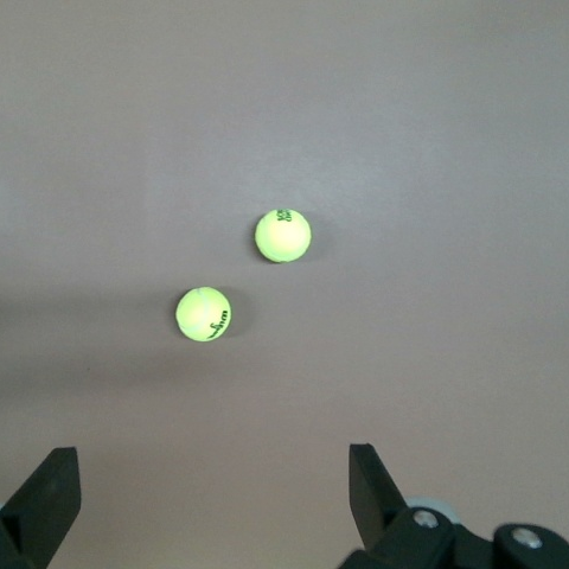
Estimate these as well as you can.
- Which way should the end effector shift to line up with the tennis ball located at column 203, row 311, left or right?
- left
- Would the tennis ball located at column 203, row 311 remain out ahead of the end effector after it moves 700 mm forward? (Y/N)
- N
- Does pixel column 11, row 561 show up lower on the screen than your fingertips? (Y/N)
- Y
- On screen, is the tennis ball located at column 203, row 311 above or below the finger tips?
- above
